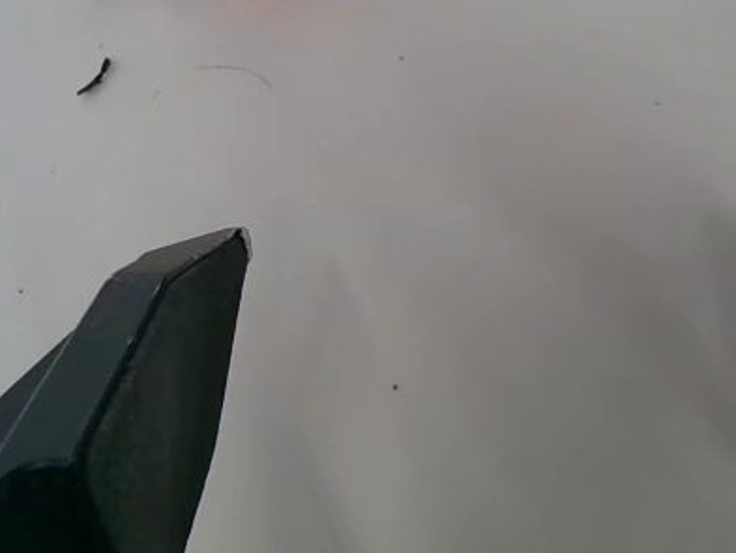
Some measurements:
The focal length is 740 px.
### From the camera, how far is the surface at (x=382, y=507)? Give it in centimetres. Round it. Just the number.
11

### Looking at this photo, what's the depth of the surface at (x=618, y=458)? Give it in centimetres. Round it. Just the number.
10

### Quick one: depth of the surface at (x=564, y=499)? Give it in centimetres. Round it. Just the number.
10

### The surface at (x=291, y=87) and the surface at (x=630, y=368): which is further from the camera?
surface at (x=291, y=87)

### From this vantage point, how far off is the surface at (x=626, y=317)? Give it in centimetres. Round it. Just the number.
11

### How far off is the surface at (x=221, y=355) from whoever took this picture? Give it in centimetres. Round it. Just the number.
10

